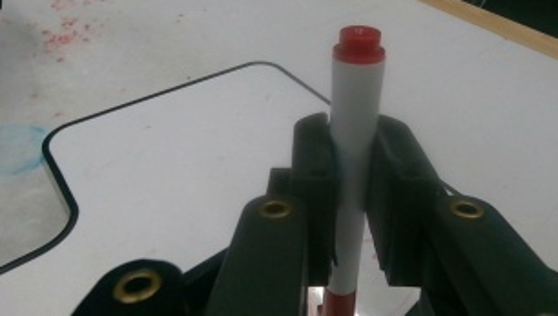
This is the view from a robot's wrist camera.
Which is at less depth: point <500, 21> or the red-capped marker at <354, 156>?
the red-capped marker at <354, 156>
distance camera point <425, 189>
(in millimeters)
72 mm
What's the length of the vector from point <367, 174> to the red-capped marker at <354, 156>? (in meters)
0.006 m
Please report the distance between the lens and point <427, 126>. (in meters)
0.254 m
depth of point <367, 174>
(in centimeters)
9.3 cm
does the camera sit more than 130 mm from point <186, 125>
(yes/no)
yes
